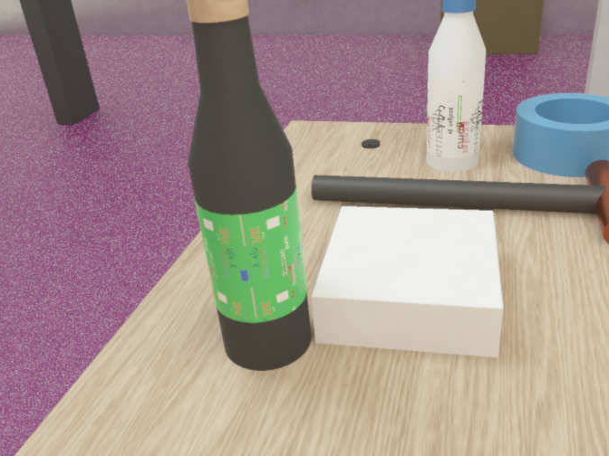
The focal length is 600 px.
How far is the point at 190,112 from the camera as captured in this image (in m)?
2.87

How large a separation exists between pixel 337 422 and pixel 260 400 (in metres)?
0.05

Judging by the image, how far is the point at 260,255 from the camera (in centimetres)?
34.1

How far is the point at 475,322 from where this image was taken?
36.6 centimetres

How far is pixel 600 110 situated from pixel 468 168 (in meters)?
0.15

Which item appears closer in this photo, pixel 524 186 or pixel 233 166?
pixel 233 166

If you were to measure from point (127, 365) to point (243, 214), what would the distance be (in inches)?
5.90

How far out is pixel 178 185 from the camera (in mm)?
2169

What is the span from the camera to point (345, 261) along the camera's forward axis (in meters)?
0.41

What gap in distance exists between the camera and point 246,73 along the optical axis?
1.007 feet

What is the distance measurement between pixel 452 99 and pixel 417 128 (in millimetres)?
150

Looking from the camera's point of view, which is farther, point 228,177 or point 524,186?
point 524,186

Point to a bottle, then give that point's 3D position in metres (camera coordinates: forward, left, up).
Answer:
[455,90], at (0.570, -0.144, 0.132)

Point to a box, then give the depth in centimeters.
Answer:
[410, 281], 38.6 centimeters

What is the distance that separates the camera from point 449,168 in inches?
24.08

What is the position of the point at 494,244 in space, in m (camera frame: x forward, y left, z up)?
(0.415, -0.132, -0.012)

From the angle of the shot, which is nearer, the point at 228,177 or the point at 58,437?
the point at 228,177

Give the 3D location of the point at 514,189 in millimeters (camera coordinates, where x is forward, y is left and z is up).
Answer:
(519, -183, 34)

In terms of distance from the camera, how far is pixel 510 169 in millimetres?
606
